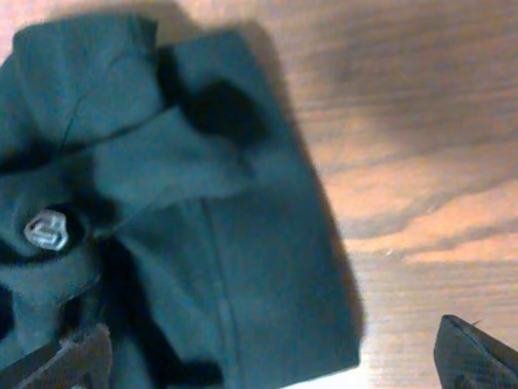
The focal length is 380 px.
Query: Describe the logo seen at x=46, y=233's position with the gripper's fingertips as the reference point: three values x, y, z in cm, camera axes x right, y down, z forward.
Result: (-9.7, -2.4, 6.8)
